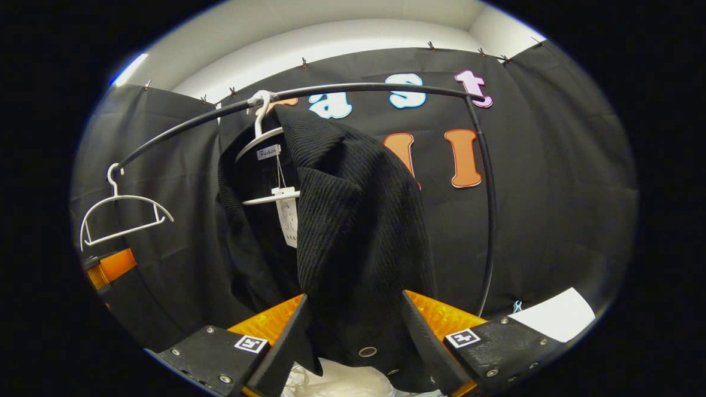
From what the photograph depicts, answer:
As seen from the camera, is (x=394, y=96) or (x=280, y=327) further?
(x=394, y=96)

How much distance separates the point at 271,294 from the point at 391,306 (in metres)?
0.212

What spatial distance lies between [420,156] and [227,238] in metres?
0.856

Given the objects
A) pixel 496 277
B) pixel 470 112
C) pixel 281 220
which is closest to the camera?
pixel 281 220

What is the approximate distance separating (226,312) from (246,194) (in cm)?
99.4

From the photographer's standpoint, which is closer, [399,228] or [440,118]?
[399,228]

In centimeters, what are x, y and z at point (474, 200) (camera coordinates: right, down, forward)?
(61.3, 0.5, 82.5)

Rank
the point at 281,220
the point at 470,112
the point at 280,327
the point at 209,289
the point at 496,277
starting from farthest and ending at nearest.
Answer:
the point at 496,277 → the point at 209,289 → the point at 470,112 → the point at 281,220 → the point at 280,327

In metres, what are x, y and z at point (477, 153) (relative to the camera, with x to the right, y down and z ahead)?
(0.640, -0.267, 0.808)

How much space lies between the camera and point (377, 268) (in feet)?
0.471

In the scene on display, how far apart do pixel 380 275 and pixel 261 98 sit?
1.067 ft

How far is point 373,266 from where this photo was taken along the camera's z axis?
0.471ft

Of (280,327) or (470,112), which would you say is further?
(470,112)

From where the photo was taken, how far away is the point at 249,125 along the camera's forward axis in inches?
10.01

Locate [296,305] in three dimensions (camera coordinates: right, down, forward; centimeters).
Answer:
(-4.1, 8.8, 11.4)

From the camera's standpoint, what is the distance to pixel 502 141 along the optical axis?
30.59 inches

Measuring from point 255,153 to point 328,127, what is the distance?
17.4 centimetres

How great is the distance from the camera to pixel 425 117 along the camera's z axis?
847 millimetres

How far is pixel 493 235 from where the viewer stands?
338 millimetres

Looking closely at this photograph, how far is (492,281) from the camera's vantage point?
81.7 cm

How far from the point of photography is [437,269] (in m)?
0.879

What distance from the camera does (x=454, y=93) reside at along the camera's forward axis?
321 millimetres

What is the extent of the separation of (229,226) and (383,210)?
10.62 inches
